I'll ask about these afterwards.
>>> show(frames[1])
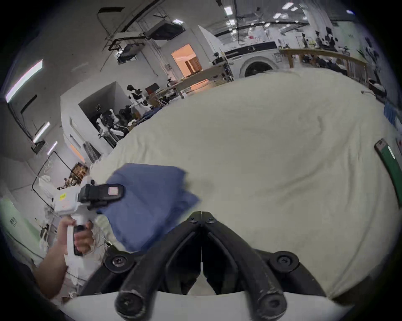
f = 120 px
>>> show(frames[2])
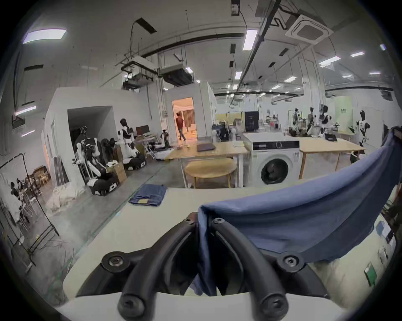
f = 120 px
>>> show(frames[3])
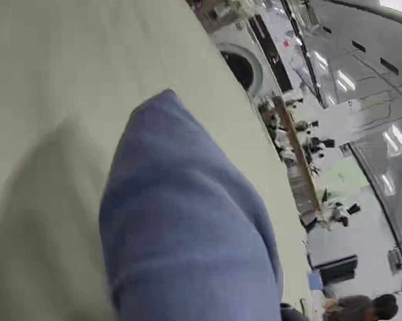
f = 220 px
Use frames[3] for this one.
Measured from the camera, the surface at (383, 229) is 600.6 centimetres away.
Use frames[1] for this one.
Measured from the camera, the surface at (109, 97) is 381.2 centimetres away.
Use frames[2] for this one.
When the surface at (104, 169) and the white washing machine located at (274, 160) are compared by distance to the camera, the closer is the white washing machine located at (274, 160).
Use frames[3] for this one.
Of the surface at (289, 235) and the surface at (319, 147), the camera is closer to the surface at (289, 235).
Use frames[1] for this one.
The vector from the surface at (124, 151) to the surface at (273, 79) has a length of 95.9 centimetres.
